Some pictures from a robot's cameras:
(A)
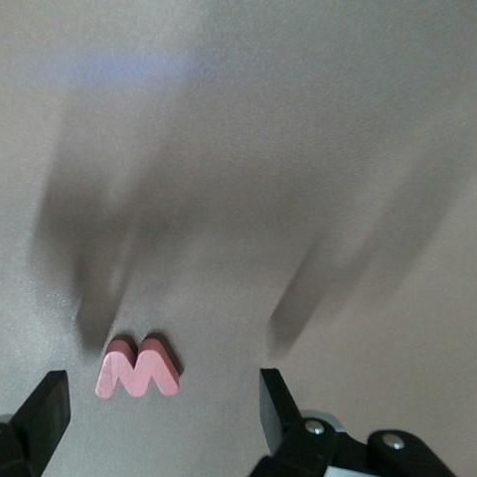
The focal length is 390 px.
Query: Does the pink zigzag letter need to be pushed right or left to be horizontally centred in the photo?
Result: Right.
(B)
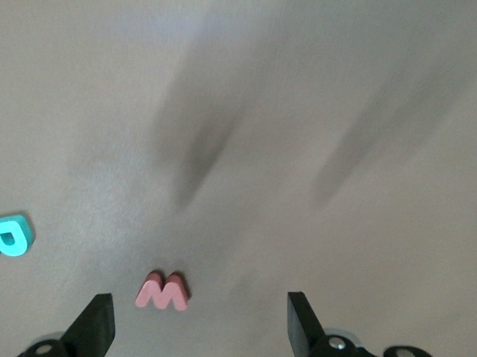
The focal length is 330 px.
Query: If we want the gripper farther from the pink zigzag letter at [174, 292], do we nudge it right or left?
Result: Right.
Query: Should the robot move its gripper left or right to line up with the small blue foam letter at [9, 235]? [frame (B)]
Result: Left.
